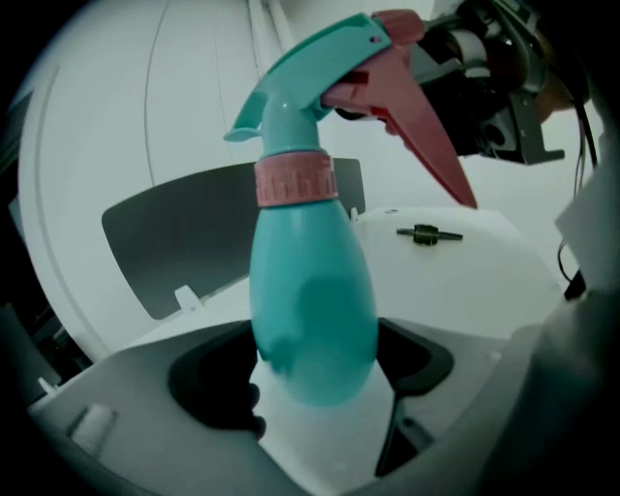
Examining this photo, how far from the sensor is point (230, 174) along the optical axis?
0.27 meters

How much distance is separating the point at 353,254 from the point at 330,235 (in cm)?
1.5

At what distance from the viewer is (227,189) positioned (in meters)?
0.27

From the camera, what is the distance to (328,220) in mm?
67

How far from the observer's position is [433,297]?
0.530ft

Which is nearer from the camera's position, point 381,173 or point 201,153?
point 201,153

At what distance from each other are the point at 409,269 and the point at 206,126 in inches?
29.65

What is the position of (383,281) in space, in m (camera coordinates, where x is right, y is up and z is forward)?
(0.115, -0.057, 0.223)

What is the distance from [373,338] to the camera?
7.7 centimetres

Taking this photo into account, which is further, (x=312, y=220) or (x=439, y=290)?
(x=439, y=290)

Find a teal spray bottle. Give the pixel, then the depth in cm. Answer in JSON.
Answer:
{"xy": [313, 300], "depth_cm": 6.3}

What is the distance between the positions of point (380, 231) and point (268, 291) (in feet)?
1.42

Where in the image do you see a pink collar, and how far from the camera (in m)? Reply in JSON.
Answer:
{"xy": [296, 181], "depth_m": 0.060}

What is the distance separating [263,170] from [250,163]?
0.30 metres

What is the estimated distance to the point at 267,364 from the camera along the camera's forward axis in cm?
7.6

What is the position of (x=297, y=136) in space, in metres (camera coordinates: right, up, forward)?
(-0.007, 0.052, 0.059)

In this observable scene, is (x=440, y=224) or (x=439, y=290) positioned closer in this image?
(x=439, y=290)

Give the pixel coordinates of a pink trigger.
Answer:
(419, 120)

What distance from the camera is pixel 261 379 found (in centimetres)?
11.9

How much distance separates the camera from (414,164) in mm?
562
